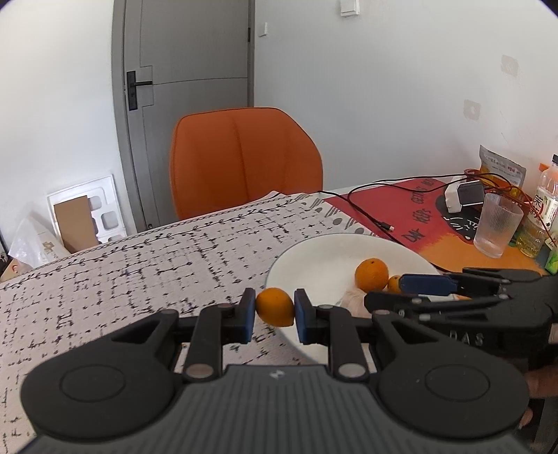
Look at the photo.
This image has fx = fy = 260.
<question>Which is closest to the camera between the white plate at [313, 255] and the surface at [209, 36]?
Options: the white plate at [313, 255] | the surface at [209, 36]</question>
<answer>the white plate at [313, 255]</answer>
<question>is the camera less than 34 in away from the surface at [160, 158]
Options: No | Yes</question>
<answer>No</answer>
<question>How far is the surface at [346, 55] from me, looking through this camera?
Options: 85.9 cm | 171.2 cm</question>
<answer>85.9 cm</answer>
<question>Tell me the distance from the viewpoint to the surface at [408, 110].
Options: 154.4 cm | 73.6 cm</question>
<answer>73.6 cm</answer>
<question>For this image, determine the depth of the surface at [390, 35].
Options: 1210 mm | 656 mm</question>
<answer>656 mm</answer>
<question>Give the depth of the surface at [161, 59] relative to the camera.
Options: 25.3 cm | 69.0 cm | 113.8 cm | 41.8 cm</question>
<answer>113.8 cm</answer>
